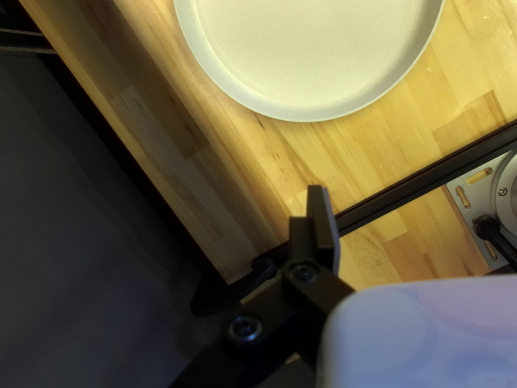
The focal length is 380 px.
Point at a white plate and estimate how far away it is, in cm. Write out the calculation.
Position in the image: (304, 58)
Endpoints: (197, 60), (415, 60)
Span in pixels = 415 - 197 = 218 px
Physical span ≈ 21.2 cm
Depth = focal length * physical span / span in pixels = 380 * 21.2 / 218 = 37.0 cm
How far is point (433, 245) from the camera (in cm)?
44.5
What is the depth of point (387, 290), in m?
0.078
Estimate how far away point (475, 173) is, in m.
0.411
